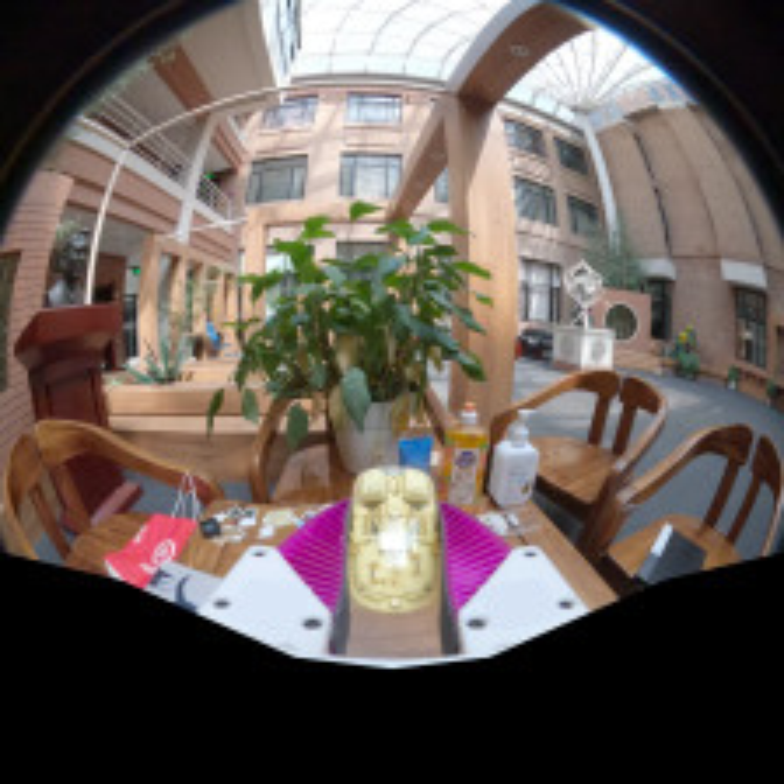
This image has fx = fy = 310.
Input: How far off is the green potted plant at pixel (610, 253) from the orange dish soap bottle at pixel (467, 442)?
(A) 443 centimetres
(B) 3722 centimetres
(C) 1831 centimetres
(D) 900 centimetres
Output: D
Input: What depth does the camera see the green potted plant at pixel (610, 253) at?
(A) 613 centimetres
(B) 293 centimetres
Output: A
